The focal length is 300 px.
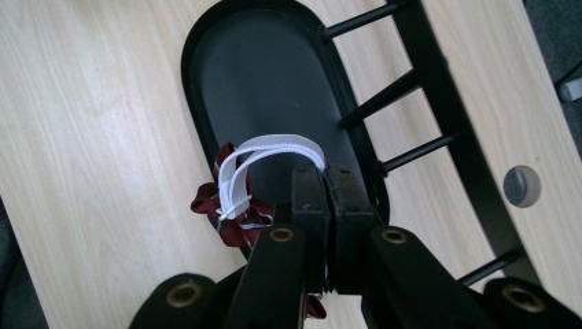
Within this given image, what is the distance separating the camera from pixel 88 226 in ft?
0.95

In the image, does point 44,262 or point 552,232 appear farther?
point 552,232

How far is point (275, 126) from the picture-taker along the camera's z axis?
31.3 cm

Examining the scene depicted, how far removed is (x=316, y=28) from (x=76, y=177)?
0.28 meters

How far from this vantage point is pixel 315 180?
95 mm

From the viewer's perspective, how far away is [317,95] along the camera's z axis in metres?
0.32

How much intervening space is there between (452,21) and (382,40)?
91 mm

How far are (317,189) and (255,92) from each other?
243 millimetres

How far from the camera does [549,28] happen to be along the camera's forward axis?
118.9 cm

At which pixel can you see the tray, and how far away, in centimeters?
[268, 76], 31.5 centimeters

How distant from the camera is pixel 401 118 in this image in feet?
1.10

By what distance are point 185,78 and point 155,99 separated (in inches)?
1.58

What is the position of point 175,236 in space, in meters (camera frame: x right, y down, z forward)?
(-0.116, 0.073, 0.299)

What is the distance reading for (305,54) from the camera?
320 millimetres

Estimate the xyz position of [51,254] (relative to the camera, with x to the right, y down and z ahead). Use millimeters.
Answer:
(-229, 87, 284)

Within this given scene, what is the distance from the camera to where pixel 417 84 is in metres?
0.17

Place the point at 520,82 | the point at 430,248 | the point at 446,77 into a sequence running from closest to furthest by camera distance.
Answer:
the point at 446,77
the point at 430,248
the point at 520,82

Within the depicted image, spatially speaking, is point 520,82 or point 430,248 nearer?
point 430,248
